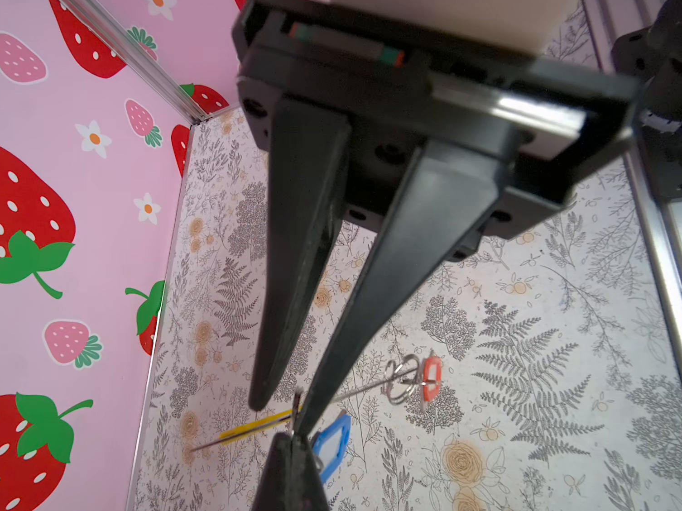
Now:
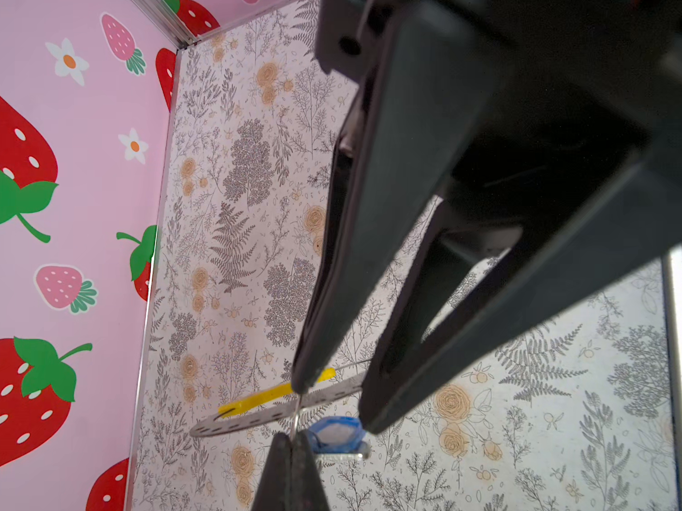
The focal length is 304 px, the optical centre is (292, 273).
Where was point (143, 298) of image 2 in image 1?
[148, 353]
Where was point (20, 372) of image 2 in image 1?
[18, 430]
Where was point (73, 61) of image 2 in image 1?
[98, 139]
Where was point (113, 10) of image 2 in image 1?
[136, 96]
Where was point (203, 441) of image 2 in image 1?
[200, 510]
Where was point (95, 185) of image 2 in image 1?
[109, 245]
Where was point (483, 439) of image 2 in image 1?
[500, 506]
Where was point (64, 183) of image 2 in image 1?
[80, 244]
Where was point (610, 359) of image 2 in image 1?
[626, 413]
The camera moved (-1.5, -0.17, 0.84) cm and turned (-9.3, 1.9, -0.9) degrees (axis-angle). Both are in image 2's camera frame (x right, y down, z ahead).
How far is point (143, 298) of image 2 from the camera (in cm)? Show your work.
Match in image 1: (148, 353)
Lens distortion: small
Without the rotation = (148, 353) rotated by (9.3, -1.9, 0.9) degrees = (139, 301)
Shift in x = 139 - 143 = -4 px, too small to triangulate
Estimated depth ≈ 62.5 cm
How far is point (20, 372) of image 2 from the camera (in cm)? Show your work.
Match in image 1: (18, 430)
Lens distortion: small, but non-square pixels can throw off triangulation
Estimated depth ≈ 44.8 cm
